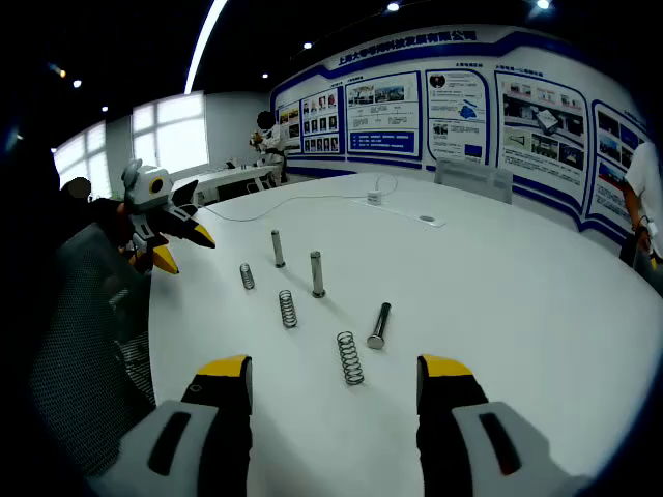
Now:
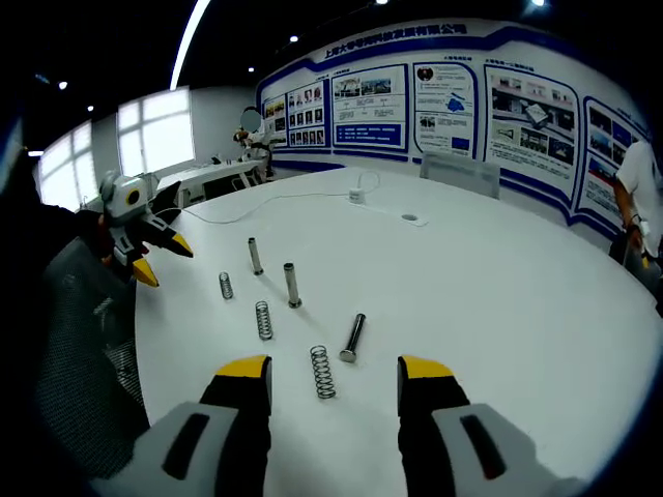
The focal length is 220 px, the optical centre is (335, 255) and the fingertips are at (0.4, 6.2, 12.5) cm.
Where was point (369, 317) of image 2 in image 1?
[392, 307]
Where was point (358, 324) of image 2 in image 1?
[384, 313]
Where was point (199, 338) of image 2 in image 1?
[218, 326]
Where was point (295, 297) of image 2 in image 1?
[320, 288]
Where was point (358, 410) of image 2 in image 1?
[386, 397]
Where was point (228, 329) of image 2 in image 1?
[249, 318]
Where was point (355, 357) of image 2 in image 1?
[383, 343]
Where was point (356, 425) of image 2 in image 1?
[384, 412]
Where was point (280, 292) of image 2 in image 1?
[303, 283]
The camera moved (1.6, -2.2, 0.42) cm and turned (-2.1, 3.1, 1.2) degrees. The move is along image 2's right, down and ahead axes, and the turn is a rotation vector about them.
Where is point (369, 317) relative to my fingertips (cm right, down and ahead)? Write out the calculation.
Same point in image 1: (392, 307)
Lens distortion: small
With the camera's turn undone = (392, 307) rotated by (2.1, -3.1, -1.2) degrees = (380, 297)
Parallax in y = 297 − 317 = -20 px
Pixels from centre = 297 − 255 = 42 px
Depth = (focal length × move down − pixels from centre × move ahead) ÷ parallax = (220 × (-2.2) − 42 × 0.42) ÷ (-20) = (-484 − 17.64) ÷ (-20) = -501.64 ÷ (-20) = 25.1 cm
Right of the camera ≈ 4.0 cm
Down from the camera ≈ 7.3 cm
From the fingertips = (right, down, depth) − fingertips = (4.0, 7.3, 25.1) − (0.4, 6.2, 12.5) = (3.6, 1.1, 12.6) cm
Would the fingertips close on that exact spot? no
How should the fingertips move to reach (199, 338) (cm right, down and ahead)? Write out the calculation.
Same point in image 1: (218, 326)
Lens distortion: too large to triangulate
Depth ≈ 21.1 cm
Right of the camera ≈ -16.1 cm
Down from the camera ≈ 9.8 cm
From the fingertips = (right, down, depth) − fingertips = (-16.1, 9.8, 21.1) − (0.4, 6.2, 12.5) = (-16.5, 3.6, 8.6) cm
Would the fingertips close on that exact spot? no
